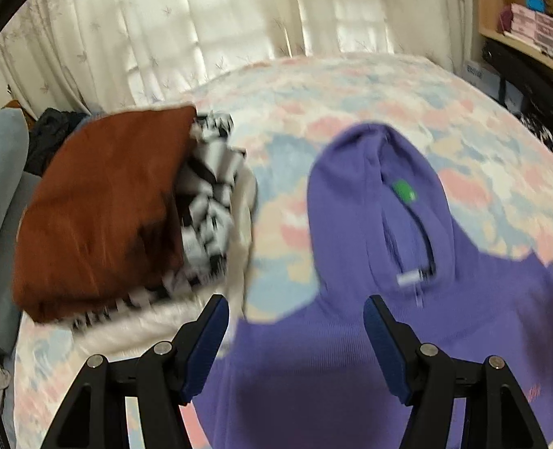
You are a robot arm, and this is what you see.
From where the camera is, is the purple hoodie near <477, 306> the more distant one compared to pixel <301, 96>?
No
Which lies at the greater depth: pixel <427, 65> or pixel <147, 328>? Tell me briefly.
Looking at pixel <427, 65> and pixel <147, 328>, the one further back is pixel <427, 65>.
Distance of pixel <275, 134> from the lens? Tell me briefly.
From the lens, pixel <275, 134> is about 51.4 cm away.
